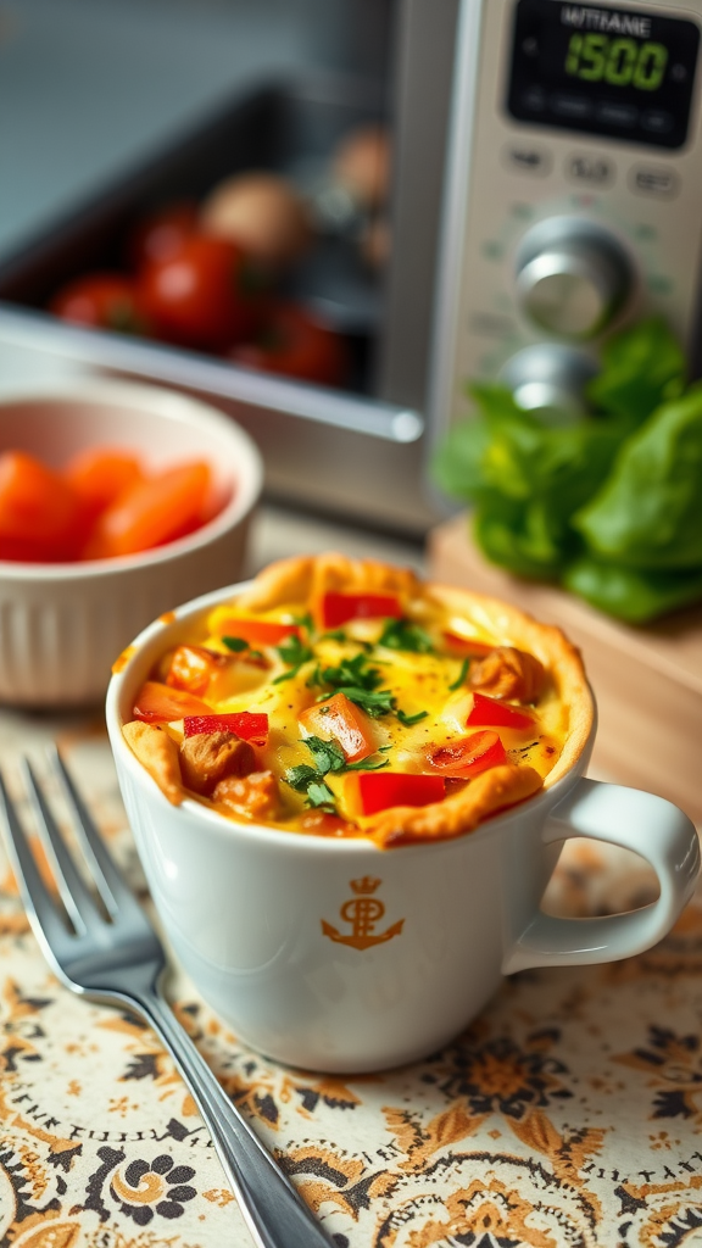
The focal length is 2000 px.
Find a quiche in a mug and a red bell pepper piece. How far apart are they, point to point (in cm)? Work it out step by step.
Quiche in a mug: at (371, 804), depth ≈ 43.8 cm
Red bell pepper piece: at (394, 790), depth ≈ 44.0 cm
Gap in the image plane ≈ 0.6 cm
Depth gap = 44.0 − 43.8 = 0.2 cm
Distance = √(gap in the image plane² + depth gap²) = √(0.6² + 0.2²) = 0.6 cm
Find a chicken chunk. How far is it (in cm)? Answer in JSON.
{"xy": [213, 761], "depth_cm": 44.3}
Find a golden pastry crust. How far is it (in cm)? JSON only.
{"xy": [469, 624], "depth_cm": 50.5}
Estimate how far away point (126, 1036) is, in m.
0.486
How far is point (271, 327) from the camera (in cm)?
70.0
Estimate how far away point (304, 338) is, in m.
0.689
